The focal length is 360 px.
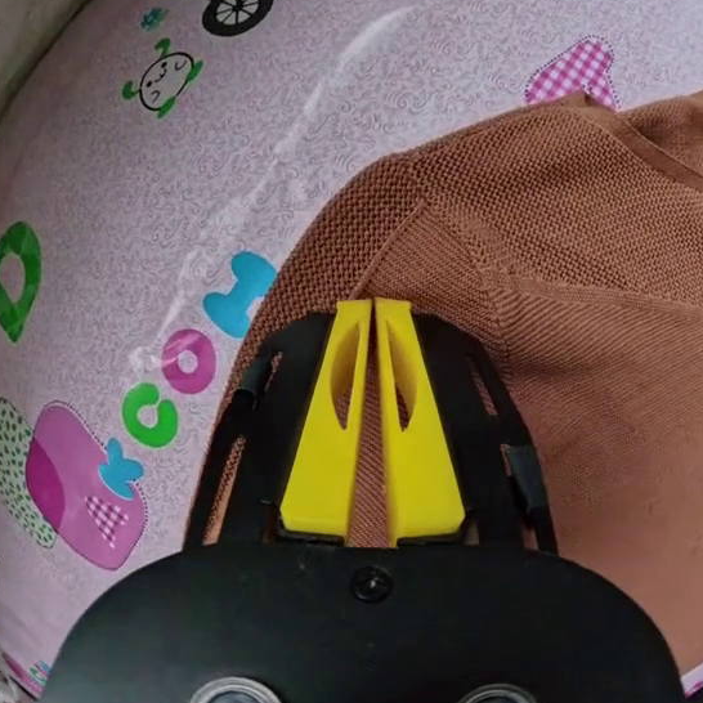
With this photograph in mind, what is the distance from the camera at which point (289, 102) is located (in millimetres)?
183

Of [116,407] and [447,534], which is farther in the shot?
[116,407]

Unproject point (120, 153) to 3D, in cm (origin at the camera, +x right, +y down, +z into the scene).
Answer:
(-16.4, -13.3, 19.9)

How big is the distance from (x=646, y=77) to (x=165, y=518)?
46.9 centimetres

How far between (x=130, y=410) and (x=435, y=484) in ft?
0.73

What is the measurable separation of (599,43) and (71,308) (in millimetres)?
426

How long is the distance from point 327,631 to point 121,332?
23.0 centimetres

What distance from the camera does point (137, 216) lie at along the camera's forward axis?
20.3 centimetres

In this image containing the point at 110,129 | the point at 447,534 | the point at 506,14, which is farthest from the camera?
the point at 110,129

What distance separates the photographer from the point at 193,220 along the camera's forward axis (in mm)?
198

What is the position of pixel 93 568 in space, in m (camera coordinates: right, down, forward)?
(-0.236, 0.206, 0.252)

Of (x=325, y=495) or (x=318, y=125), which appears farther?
(x=318, y=125)

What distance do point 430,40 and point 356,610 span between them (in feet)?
0.88

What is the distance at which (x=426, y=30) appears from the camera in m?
0.17

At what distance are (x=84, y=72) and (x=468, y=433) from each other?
372 millimetres

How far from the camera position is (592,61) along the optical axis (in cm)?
15.9

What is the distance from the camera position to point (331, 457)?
3.01 inches

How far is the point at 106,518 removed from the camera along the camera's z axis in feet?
0.78

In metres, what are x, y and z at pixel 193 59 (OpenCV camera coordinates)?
(-0.113, -0.199, 0.186)

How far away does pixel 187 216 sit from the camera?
0.652 feet

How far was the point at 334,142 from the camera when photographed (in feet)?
0.60

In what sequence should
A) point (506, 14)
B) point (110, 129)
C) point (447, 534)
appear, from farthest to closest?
point (110, 129) > point (506, 14) > point (447, 534)

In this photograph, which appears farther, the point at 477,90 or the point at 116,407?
the point at 116,407
